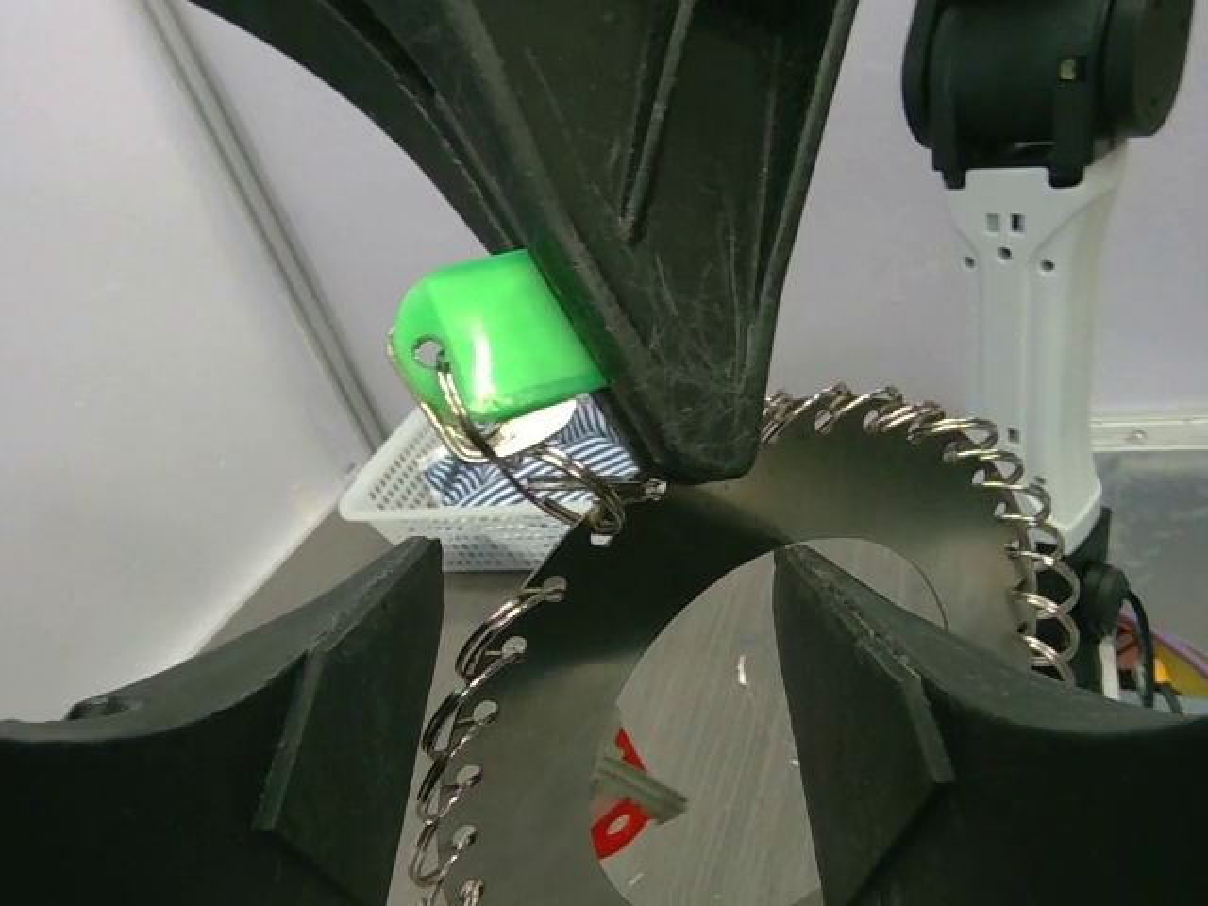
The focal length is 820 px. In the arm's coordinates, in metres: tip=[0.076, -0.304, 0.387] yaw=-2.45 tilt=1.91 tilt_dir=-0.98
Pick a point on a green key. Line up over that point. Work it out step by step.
Green key: at (476, 312)
Spot straight below the gripper: (605, 555)
Gap right in the image ≈ -0.001 m
Gap up in the image ≈ -0.019 m, after correcting for the viewing angle (in raw pixels, the point is above the landing spot)
Image right, in the arm's axes = (cos(yaw), sin(yaw)) = (cos(-2.45), sin(-2.45)) = (-0.770, -0.638)
Image up, in the arm's axes = (-sin(yaw), cos(yaw)) = (0.638, -0.770)
Move = gap right × image right + gap up × image up = -0.001 × (-0.770, -0.638) + (-0.019) × (0.638, -0.770) = (-0.011, 0.015) m
Target = tip + move = (0.076, -0.304) + (-0.011, 0.015) = (0.065, -0.289) m
Distance to move = √((-0.011)² + 0.015²) = 0.019 m
Lined up before moving (within 0.02 m)? 0.019 < 0.02, so yes
